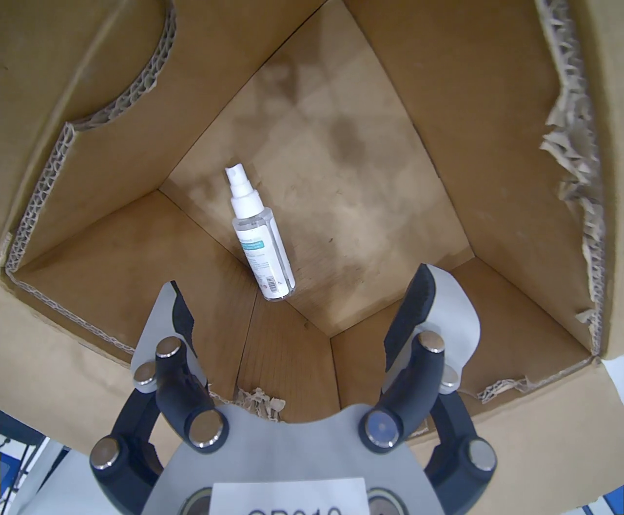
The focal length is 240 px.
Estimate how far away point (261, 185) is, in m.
0.23
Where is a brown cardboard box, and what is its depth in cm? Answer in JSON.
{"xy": [321, 115], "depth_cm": 20.2}
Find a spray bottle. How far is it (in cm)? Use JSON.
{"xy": [254, 224], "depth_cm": 21.5}
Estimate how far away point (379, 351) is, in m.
0.28
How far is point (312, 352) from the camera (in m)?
0.28
